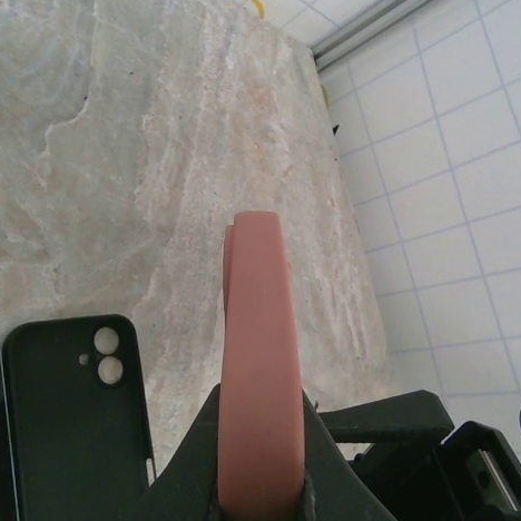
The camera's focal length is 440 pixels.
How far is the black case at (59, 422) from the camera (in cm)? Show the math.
Real size: about 7.7 cm
Opposite edges: (11, 428), (146, 414)
Size in the image = sqrt((146 - 11)^2 + (428 - 414)^2) = 136 px
Distance = focal length * real size / size in the image = 440 * 7.7 / 136 = 24.9 cm
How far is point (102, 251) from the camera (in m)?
0.28
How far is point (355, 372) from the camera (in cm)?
46.6
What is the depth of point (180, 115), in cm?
37.1
